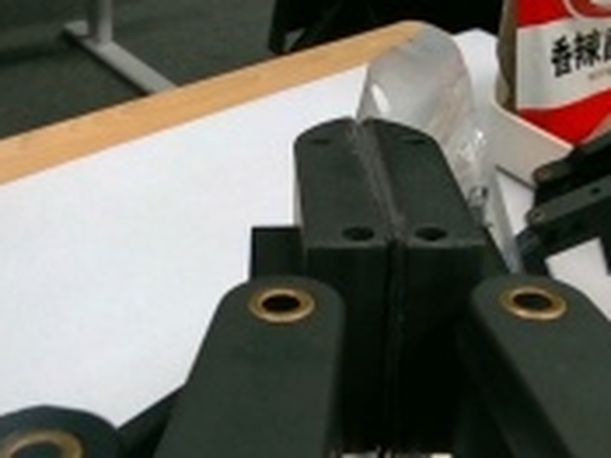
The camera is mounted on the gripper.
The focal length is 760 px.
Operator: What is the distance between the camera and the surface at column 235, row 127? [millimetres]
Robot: ~571 millimetres.
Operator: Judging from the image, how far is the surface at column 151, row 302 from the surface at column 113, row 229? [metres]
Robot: ~0.069 metres.
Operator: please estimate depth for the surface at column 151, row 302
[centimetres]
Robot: ~41.4 centimetres.
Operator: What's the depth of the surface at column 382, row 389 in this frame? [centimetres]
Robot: ~9.0 centimetres.
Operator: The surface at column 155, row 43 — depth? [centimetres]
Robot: ~211.9 centimetres.
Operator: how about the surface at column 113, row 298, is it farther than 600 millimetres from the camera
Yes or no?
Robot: No.
